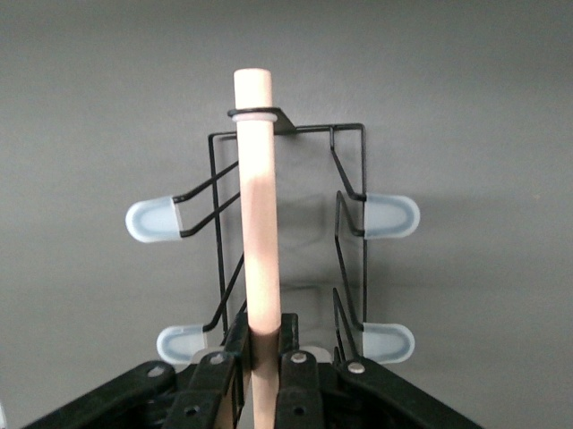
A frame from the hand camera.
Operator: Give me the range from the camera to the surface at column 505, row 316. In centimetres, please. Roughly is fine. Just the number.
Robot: 31
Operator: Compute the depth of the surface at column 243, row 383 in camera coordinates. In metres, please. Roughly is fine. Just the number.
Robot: 0.13
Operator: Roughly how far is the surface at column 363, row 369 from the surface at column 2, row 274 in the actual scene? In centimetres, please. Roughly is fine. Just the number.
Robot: 40
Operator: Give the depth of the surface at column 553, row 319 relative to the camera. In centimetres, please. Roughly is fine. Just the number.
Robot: 31
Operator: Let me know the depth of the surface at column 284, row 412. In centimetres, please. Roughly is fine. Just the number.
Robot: 9
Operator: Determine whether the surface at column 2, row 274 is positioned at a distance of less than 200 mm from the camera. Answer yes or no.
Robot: No.
